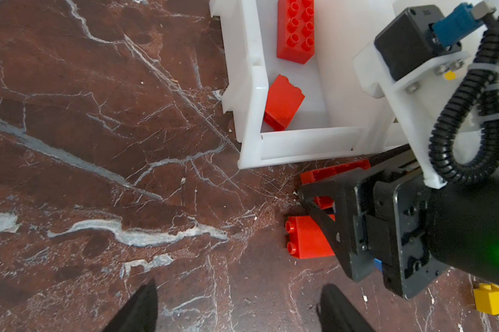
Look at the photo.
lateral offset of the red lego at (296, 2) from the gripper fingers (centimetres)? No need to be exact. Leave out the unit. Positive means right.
6
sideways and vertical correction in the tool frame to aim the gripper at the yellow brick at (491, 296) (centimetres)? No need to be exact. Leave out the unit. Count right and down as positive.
[26, 16]
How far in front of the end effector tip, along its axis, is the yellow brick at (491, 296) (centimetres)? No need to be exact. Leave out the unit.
11
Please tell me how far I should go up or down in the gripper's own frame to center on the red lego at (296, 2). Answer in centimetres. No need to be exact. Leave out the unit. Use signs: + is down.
-9
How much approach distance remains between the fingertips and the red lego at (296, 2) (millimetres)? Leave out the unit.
229
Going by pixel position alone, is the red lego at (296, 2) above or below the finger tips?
above
